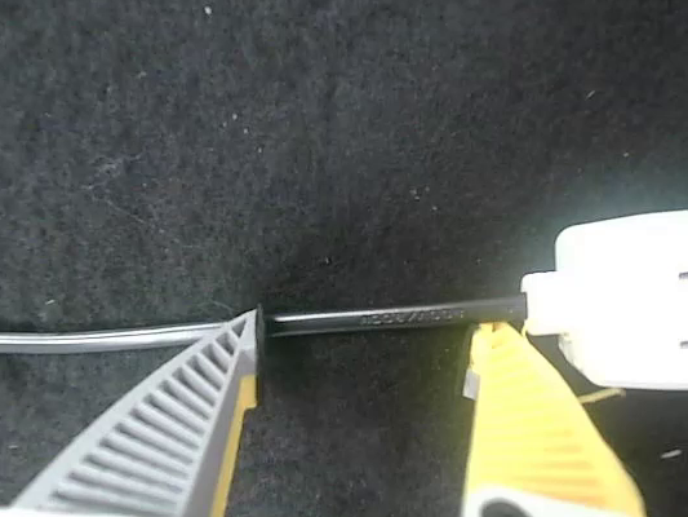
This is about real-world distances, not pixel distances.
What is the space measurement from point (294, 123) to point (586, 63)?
0.06 metres

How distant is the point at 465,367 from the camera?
123 mm

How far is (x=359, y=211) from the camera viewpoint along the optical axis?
118 mm

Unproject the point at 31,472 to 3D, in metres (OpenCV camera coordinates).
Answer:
(-0.070, 0.048, 0.131)

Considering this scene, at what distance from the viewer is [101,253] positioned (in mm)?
121

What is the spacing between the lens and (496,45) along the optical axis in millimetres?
112

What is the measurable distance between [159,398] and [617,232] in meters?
0.08

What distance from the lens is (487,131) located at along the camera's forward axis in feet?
0.38

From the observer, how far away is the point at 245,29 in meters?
0.11

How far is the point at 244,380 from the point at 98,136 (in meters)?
0.06

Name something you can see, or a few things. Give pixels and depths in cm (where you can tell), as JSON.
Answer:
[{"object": "white outlet socket", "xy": [655, 299], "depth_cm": 10.2}, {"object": "black cable", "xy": [376, 317]}]

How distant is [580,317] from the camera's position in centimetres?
11.1

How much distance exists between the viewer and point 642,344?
104 millimetres

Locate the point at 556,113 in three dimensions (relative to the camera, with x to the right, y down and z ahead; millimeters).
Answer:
(41, -28, 114)
